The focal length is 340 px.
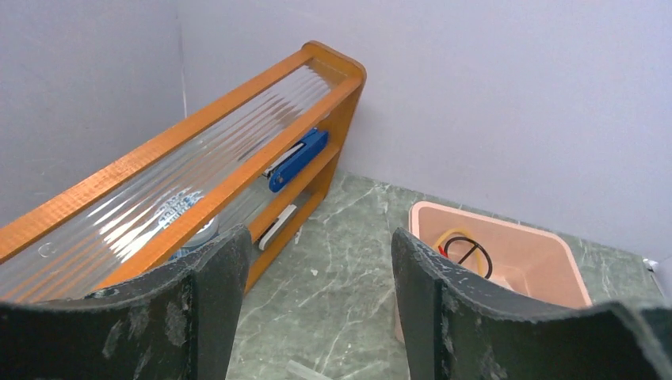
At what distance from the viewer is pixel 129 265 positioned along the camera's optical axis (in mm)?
254

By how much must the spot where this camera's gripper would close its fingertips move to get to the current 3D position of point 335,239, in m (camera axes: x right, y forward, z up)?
(0.007, 0.515, -0.074)

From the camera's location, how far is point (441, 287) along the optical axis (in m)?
0.082

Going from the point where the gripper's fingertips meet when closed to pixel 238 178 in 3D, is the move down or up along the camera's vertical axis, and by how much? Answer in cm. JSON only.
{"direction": "up", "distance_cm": 3.1}

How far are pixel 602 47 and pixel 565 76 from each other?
0.059 meters

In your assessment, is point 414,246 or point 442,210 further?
point 442,210

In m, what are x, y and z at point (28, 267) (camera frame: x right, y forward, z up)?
(-0.231, 0.255, -0.057)

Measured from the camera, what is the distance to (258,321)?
53.2 centimetres

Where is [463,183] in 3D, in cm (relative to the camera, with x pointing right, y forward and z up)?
(28.6, 76.2, 2.0)

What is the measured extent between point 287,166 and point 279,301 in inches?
8.87

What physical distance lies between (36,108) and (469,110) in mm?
640

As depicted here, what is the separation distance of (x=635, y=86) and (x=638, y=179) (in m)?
0.226

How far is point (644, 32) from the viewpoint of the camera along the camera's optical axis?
1.638 ft

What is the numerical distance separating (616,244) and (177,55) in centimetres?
106.5

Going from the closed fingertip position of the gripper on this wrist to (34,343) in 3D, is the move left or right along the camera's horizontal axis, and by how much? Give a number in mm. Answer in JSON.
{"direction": "left", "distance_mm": 35}

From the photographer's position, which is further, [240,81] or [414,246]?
[240,81]

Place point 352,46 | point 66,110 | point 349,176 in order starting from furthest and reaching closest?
point 349,176 → point 352,46 → point 66,110

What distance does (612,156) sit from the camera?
0.653 meters

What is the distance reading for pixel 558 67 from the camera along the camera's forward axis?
21.78 inches

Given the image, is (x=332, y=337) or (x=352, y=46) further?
(x=352, y=46)

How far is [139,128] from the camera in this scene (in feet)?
1.908

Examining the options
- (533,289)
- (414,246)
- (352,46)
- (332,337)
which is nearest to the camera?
(414,246)

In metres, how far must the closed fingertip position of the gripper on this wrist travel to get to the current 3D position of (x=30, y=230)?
0.245

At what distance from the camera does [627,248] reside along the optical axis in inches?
32.51

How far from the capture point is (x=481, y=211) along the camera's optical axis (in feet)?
2.637

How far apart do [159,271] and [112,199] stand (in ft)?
0.875

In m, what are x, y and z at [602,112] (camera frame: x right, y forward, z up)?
(0.470, 0.594, 0.139)
